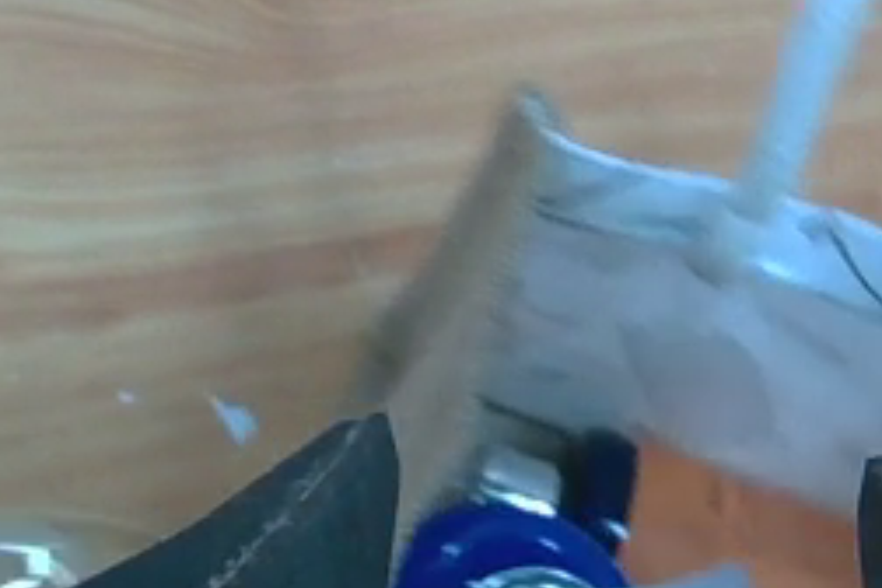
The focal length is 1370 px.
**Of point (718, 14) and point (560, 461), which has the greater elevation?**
Point (560, 461).

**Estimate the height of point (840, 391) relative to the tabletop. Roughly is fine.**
10cm.

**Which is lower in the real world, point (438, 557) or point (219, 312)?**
Point (219, 312).

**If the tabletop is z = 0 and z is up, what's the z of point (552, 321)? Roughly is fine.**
8cm.

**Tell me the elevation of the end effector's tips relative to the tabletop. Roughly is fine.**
23cm.

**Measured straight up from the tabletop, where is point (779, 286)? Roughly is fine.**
13cm.

